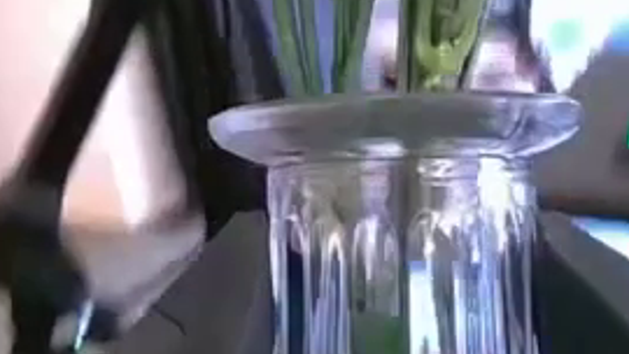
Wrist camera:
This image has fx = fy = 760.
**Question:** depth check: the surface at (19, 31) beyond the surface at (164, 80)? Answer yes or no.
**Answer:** yes

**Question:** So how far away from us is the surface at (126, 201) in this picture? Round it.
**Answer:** approximately 3.1 meters

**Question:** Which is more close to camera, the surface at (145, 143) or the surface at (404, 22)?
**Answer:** the surface at (404, 22)

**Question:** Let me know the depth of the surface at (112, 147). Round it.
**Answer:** approximately 3.1 meters

